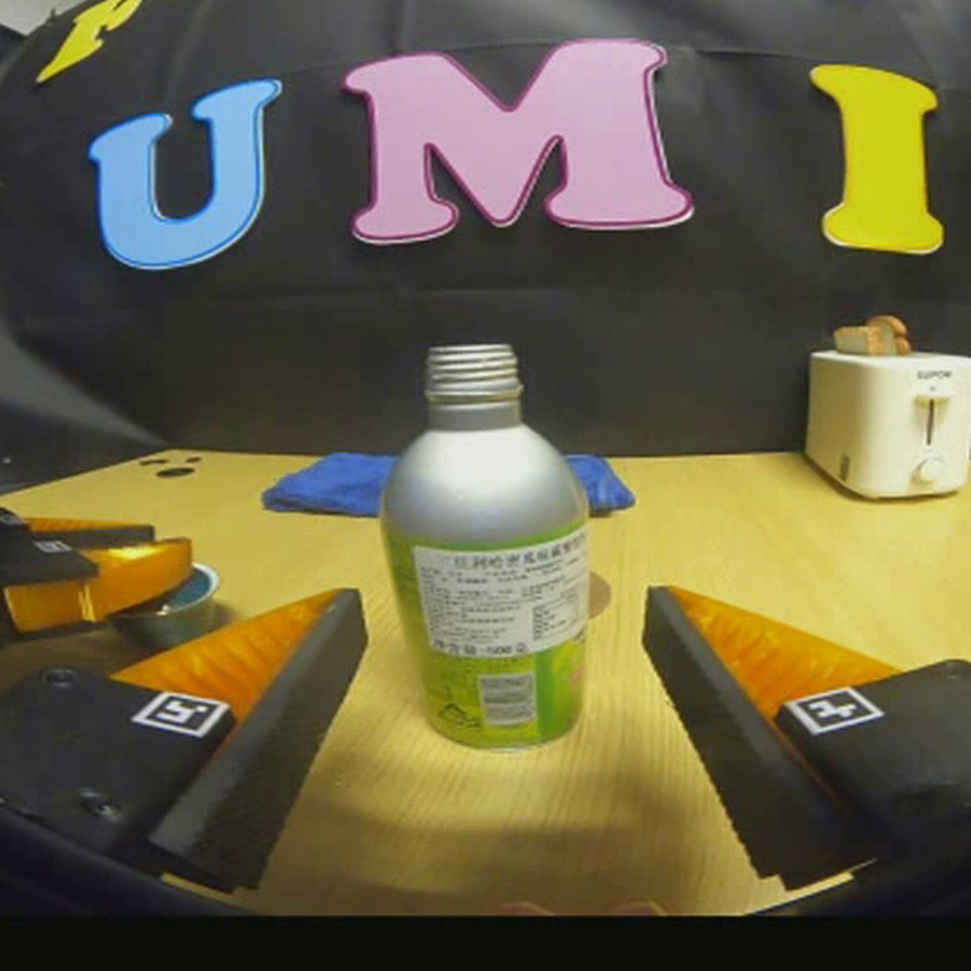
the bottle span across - 0.066 m
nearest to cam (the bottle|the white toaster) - the bottle
